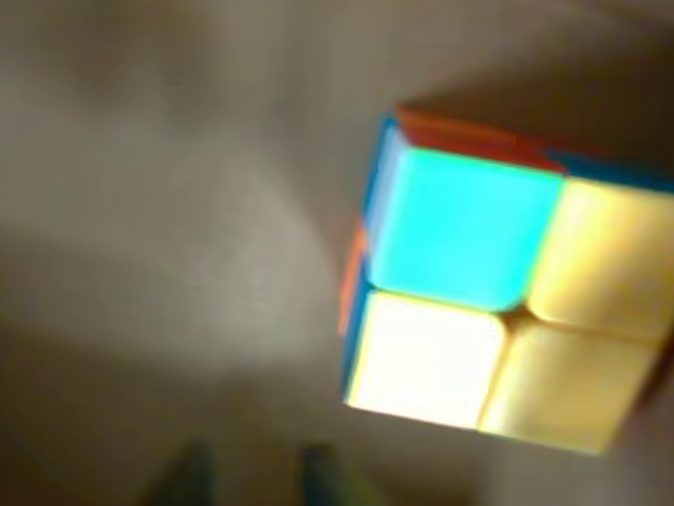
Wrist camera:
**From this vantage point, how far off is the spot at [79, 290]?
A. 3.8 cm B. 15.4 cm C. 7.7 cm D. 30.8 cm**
B

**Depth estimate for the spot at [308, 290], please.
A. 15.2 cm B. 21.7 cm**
A

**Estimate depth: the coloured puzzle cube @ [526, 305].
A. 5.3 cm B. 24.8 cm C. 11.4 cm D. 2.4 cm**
C

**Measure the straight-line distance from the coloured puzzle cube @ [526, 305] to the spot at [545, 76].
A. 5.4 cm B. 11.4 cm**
A

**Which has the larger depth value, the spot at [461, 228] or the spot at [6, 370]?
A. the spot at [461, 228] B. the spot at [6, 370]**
B

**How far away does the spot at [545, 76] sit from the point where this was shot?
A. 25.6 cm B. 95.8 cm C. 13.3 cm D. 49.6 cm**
C

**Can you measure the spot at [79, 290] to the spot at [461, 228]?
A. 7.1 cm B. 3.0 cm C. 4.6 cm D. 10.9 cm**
D

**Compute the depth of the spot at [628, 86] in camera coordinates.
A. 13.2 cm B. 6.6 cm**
A

